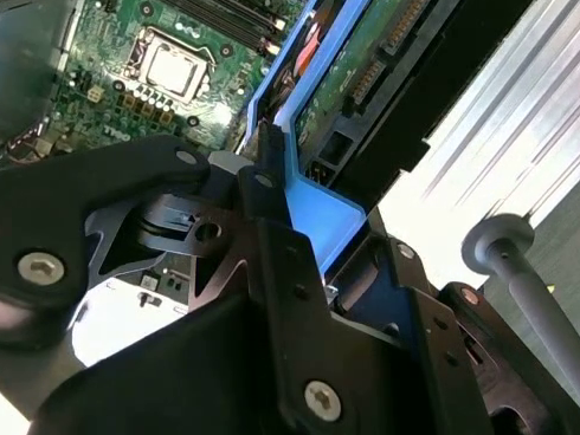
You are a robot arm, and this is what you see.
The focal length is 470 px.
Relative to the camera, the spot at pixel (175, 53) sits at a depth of 15.9 in.
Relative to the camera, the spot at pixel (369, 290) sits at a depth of 4.9 in.
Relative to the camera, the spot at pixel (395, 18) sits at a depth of 4.5 in.
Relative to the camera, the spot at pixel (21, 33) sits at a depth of 12.5 in.
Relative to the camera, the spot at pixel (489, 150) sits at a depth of 19.1 in.
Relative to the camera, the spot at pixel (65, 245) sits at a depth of 2.8 in.
